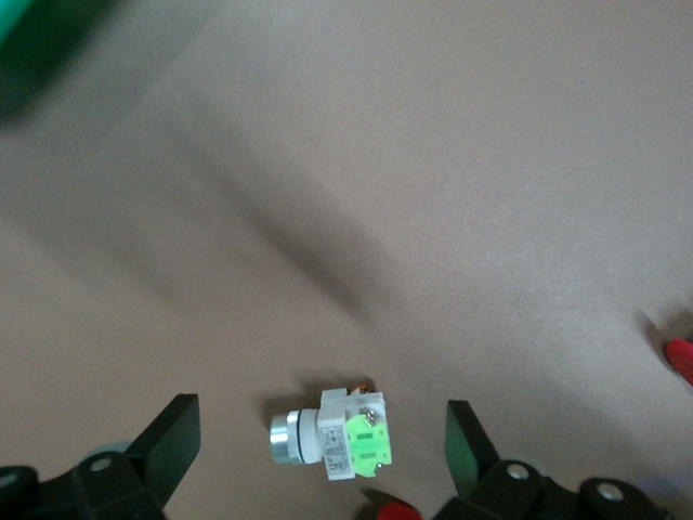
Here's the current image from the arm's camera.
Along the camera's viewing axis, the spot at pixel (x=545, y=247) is 21.2 cm out.
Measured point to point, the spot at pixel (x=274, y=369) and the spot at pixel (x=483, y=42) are 19.5 cm apart.
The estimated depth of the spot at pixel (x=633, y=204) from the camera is 20.5 cm.
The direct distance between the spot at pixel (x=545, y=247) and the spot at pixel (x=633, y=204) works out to 4.7 cm.
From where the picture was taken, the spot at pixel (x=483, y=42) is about 19.0 cm away.
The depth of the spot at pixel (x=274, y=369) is 23.3 cm.
